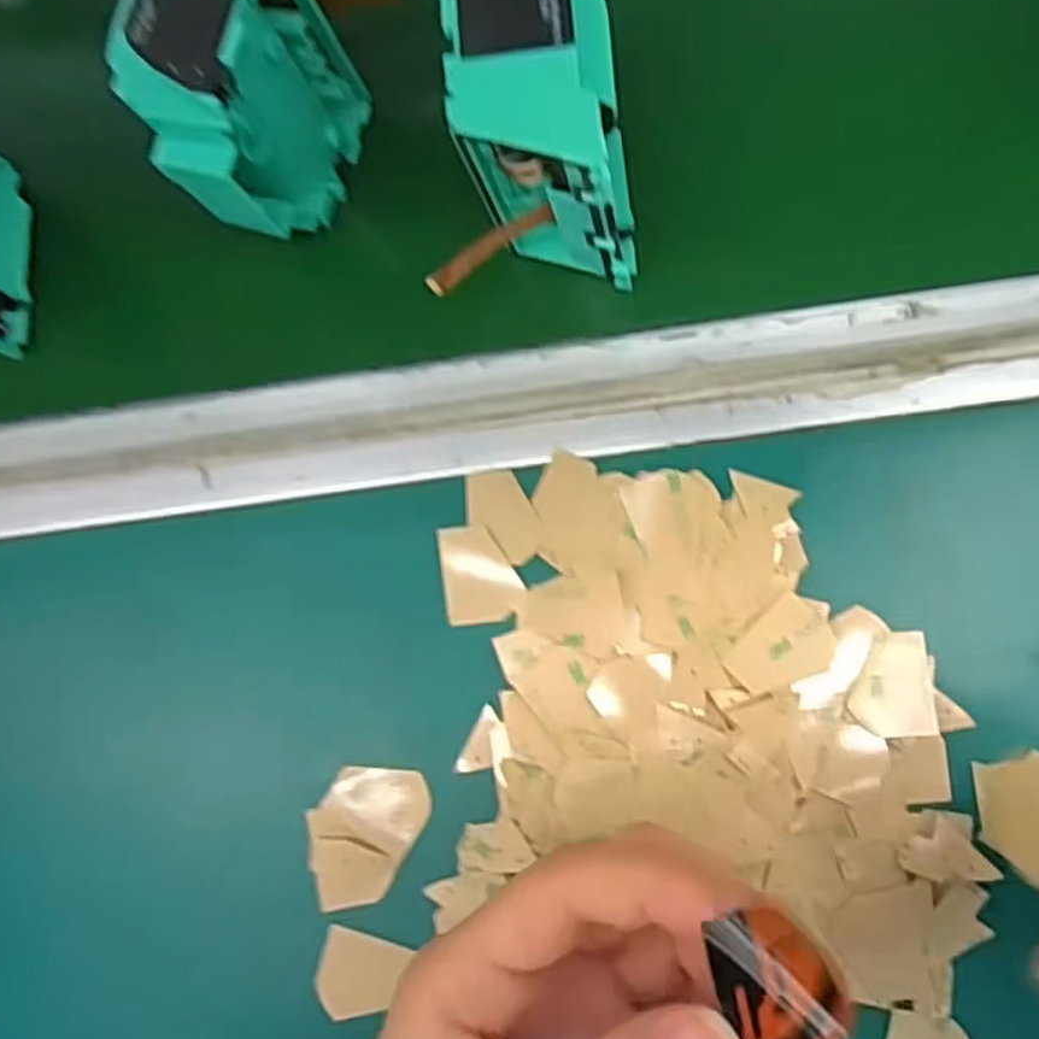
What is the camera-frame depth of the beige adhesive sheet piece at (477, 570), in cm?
26.9
